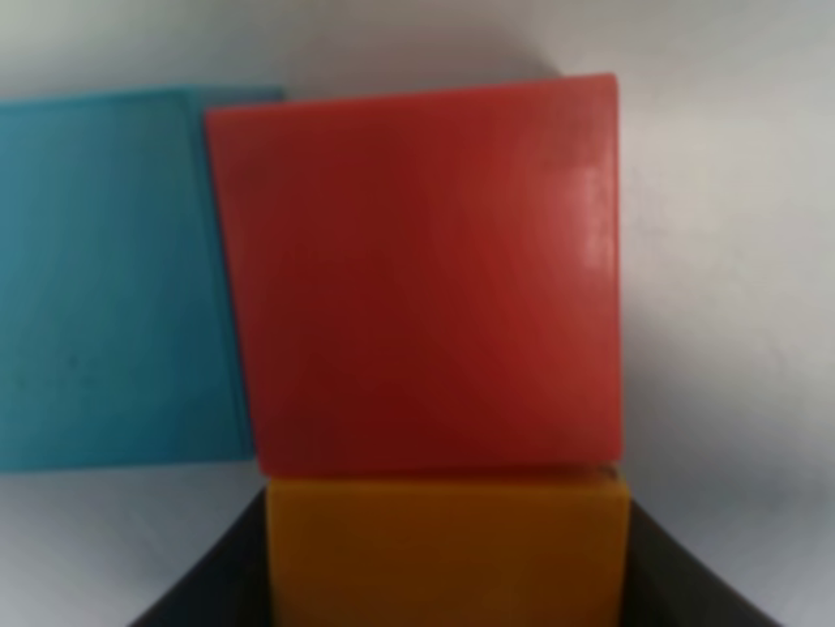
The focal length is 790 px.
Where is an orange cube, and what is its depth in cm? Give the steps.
Location: (445, 557)
Opposite edges: (268, 549), (626, 549)
Size in pixels = 626 - 268 = 358 px
True size ≈ 4.1 cm
Depth = focal length · true size / size in pixels = 790 · 4.1 / 358 = 9.0 cm
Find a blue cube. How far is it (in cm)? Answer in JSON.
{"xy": [116, 274], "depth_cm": 9.0}
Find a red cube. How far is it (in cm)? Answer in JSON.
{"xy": [418, 274], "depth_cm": 8.6}
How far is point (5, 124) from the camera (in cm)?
8.6
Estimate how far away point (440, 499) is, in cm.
9.0
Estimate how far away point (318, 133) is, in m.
0.082
